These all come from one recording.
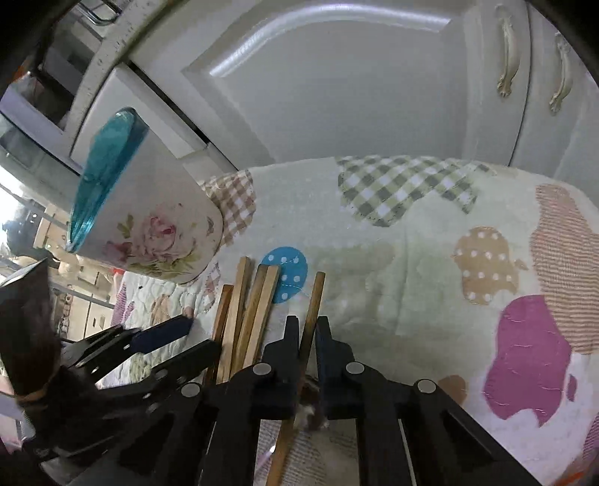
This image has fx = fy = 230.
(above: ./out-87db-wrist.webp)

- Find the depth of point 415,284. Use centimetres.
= 12.3
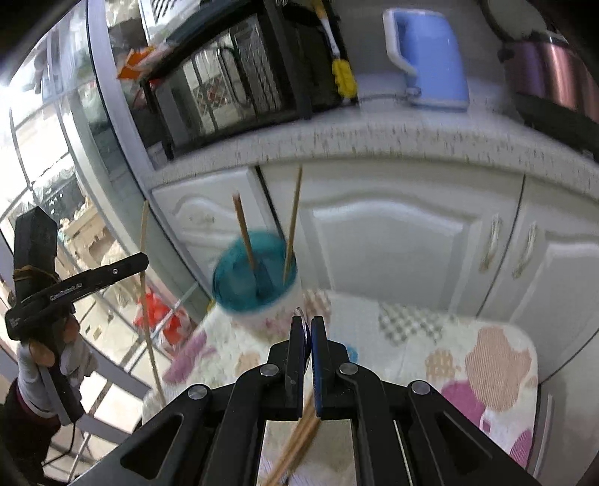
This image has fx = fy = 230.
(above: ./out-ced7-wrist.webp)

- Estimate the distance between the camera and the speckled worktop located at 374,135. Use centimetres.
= 24.7
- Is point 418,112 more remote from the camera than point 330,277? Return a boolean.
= false
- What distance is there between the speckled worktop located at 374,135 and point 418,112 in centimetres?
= 17.0
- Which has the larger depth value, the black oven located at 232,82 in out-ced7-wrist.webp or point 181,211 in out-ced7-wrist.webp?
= point 181,211 in out-ced7-wrist.webp
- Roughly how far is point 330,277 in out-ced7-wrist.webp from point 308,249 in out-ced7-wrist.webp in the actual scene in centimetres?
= 8.5
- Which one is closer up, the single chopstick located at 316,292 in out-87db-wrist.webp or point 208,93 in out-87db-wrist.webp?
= single chopstick located at 316,292 in out-87db-wrist.webp
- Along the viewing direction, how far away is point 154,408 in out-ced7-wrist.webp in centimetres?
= 28.0
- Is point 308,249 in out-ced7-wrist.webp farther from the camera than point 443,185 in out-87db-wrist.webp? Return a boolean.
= true
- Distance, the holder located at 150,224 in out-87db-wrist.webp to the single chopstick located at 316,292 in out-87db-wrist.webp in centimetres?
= 12.0
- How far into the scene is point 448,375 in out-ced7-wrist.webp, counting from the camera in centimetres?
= 23.3
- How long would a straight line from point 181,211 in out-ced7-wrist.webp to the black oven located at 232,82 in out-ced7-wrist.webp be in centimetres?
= 38.3
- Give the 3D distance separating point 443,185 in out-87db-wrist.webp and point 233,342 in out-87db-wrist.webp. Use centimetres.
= 18.1
